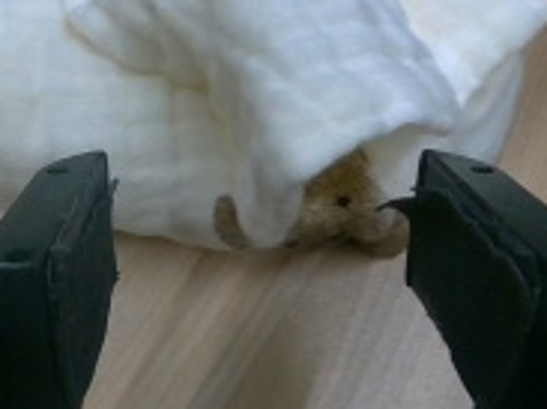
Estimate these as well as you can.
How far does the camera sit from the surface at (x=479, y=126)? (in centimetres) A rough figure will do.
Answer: 14 cm
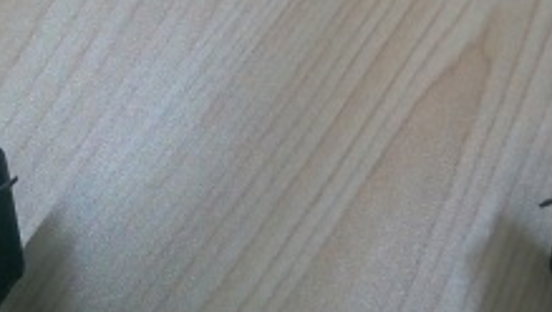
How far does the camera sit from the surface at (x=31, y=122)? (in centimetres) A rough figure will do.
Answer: 10 cm
